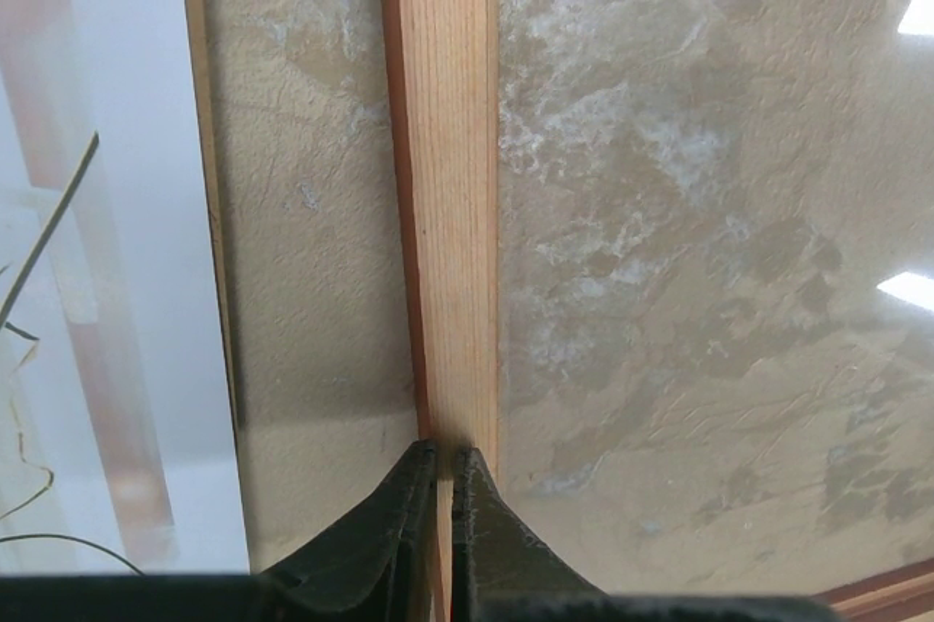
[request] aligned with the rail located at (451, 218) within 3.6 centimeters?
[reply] No.
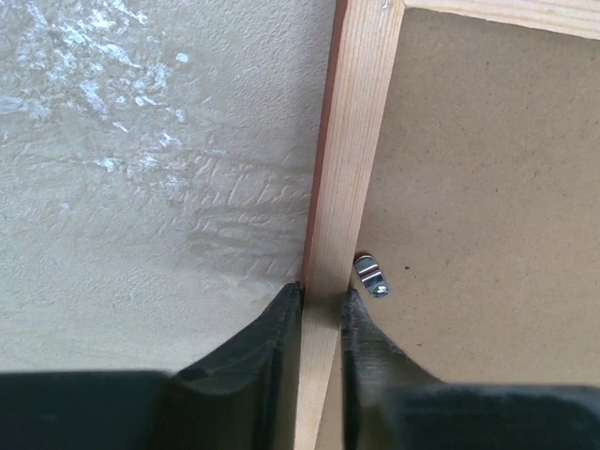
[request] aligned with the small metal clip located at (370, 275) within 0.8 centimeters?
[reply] No.
